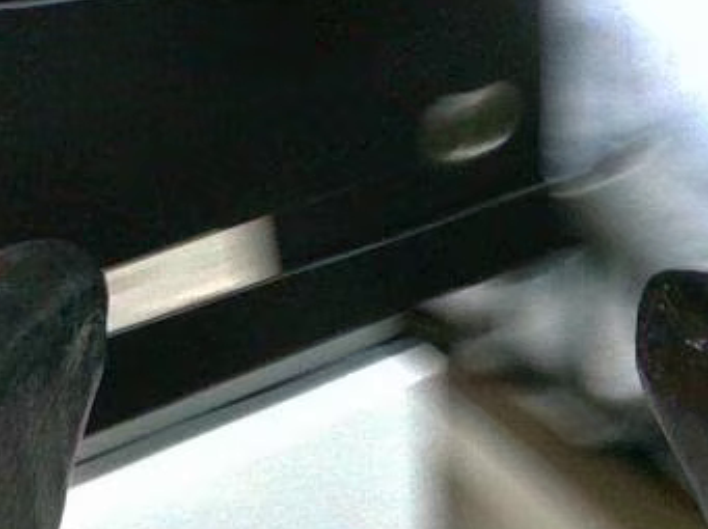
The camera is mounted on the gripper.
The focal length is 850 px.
(1) Let me know the depth of the spot at 73,355.
Solution: 8.6 centimetres
(2) Calculate the distance from the spot at 320,71 to the spot at 73,355.
Solution: 18.2 centimetres
(3) From where this photo was taken, how far away is the spot at 495,308?
Solution: 32.7 centimetres
(4) Determine whether the spot at 320,71 is positioned at a distance of less than 40 centimetres from the camera. (Y/N)
Solution: Y
(5) Quick one: depth of the spot at 592,289?
Solution: 30.5 centimetres
(6) The spot at 387,200 or the spot at 364,465, farther from camera?
Solution: the spot at 364,465
(7) Range to the spot at 437,223?
Solution: 30.4 centimetres
(8) Find the distance between the spot at 387,200 and the spot at 364,465.
Solution: 11.1 centimetres
